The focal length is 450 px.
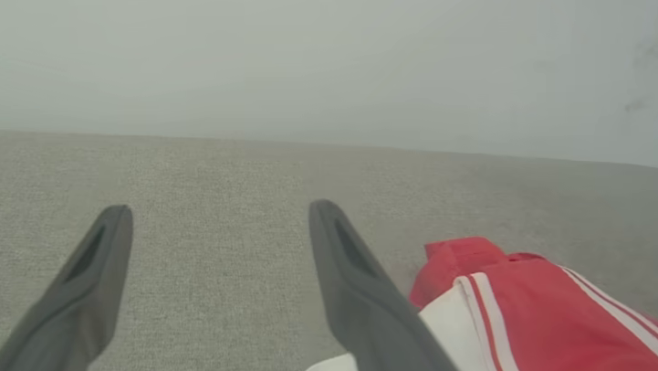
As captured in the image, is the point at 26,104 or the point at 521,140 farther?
the point at 521,140

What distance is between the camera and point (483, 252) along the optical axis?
29.3 cm

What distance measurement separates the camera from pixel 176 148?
1.405ft

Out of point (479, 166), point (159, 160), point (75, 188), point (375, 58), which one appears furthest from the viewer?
point (375, 58)

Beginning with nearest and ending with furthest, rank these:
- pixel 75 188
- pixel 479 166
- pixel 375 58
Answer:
1. pixel 75 188
2. pixel 479 166
3. pixel 375 58

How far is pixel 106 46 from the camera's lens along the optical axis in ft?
1.760

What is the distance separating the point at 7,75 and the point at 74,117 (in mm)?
100

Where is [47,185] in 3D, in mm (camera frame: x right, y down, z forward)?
(-229, 0, 329)

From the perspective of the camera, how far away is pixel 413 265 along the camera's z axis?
0.340 m

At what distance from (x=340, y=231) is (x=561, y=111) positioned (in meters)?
0.794

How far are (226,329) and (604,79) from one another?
75.3 centimetres

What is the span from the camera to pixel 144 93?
585 millimetres

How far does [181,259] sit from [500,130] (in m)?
0.628

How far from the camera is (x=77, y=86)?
0.553 m

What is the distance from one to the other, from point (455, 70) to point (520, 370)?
20.68 inches

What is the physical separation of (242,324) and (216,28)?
431 millimetres

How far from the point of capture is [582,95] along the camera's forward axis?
0.780 meters

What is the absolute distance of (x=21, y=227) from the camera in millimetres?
280

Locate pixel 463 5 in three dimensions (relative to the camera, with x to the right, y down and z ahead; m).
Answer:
(0.179, -0.244, 0.642)

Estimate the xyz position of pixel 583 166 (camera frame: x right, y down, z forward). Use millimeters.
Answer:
(300, -23, 590)

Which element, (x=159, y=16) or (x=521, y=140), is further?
(x=521, y=140)

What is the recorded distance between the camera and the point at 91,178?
35.1 centimetres

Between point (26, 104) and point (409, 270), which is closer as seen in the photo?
point (409, 270)
